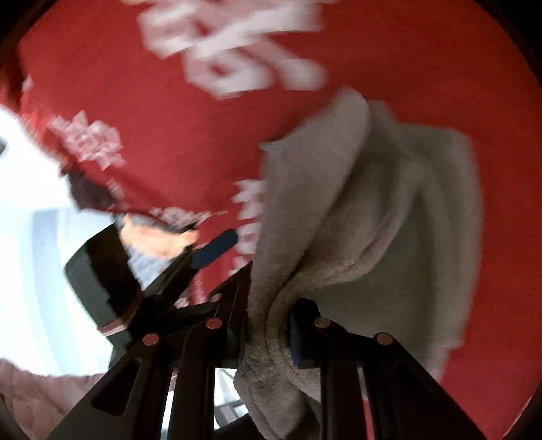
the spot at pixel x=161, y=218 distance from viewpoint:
88.4 cm.
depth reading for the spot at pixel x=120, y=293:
11.0 cm.
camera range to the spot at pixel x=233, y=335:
7.4 cm.
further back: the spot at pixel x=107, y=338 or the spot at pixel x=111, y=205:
The spot at pixel x=111, y=205.
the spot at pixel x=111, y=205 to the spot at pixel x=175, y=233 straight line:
37.4 cm.
